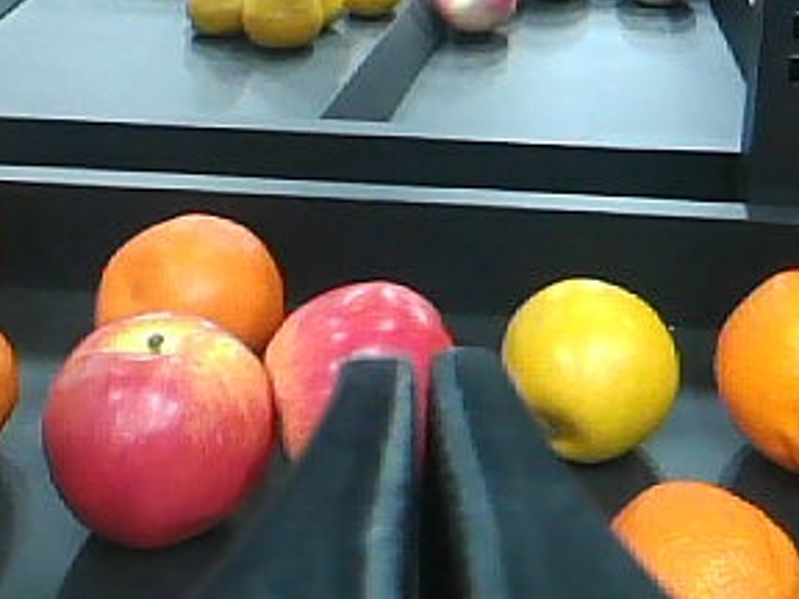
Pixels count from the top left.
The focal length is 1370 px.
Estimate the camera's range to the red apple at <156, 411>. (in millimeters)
550 millimeters

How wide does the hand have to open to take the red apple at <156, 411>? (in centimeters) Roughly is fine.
9 centimeters

